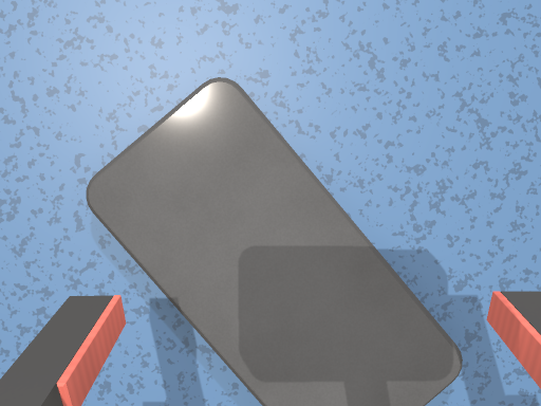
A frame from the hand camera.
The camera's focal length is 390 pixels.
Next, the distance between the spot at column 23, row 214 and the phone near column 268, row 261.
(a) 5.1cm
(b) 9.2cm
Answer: (b) 9.2cm
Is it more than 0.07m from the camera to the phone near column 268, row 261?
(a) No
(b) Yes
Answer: (b) Yes
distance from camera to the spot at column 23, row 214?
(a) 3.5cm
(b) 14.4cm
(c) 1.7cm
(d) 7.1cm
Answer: (b) 14.4cm
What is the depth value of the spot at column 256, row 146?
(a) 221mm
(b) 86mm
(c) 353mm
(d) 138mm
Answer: (d) 138mm
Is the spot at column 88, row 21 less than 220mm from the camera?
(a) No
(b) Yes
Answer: (b) Yes
